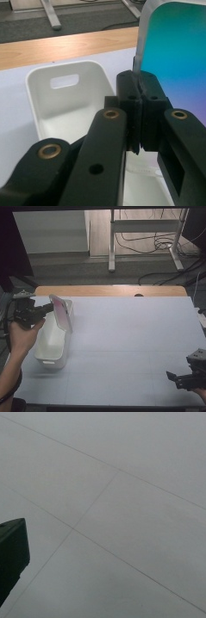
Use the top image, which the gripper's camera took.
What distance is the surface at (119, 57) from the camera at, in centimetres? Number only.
40.6
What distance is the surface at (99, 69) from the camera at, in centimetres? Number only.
25.5
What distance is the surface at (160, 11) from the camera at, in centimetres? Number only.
9.4
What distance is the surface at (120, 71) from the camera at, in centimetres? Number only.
38.3
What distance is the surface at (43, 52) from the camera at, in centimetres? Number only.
41.6
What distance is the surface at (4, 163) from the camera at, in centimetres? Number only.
25.9
